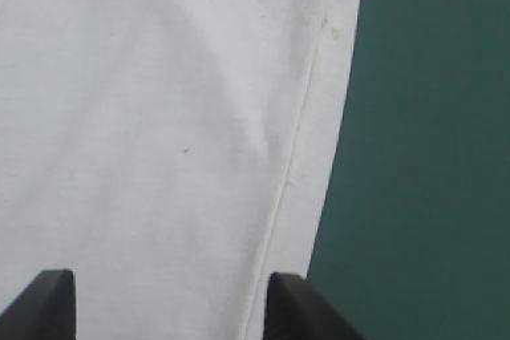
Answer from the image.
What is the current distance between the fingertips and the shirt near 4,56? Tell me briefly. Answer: 23.1 centimetres, roughly.
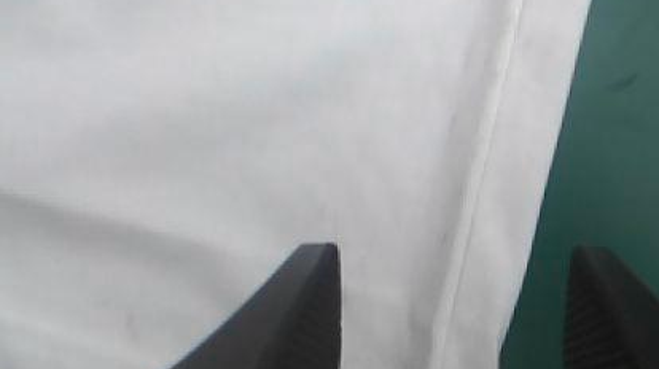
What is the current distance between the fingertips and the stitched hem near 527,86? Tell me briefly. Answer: 9.6 centimetres, roughly.
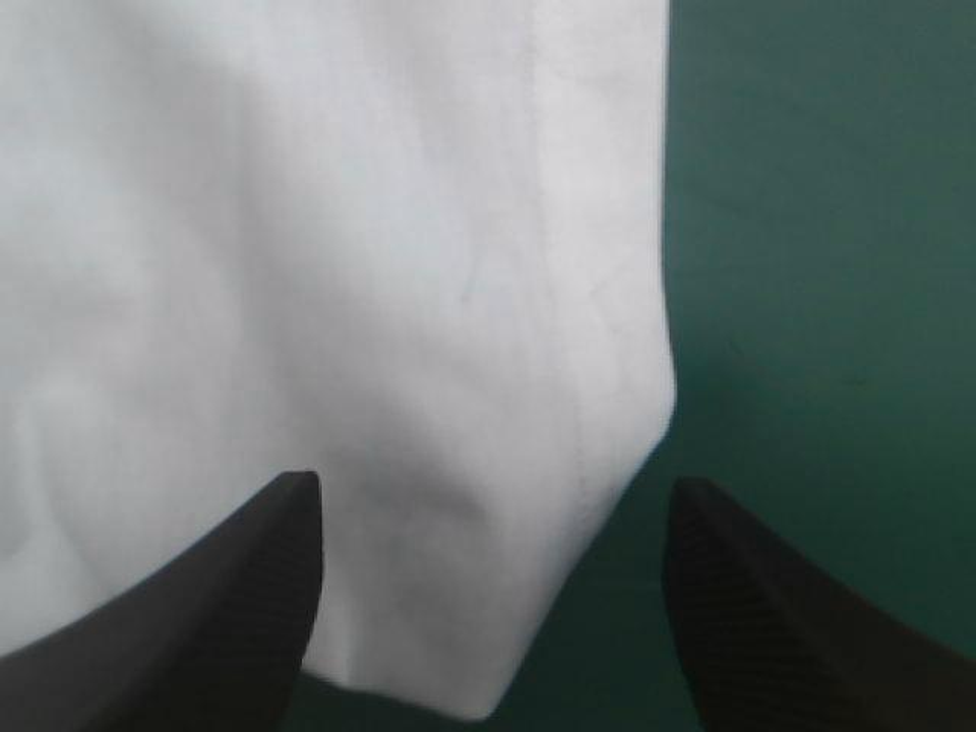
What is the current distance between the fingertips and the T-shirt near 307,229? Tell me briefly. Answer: 6.4 centimetres, roughly.
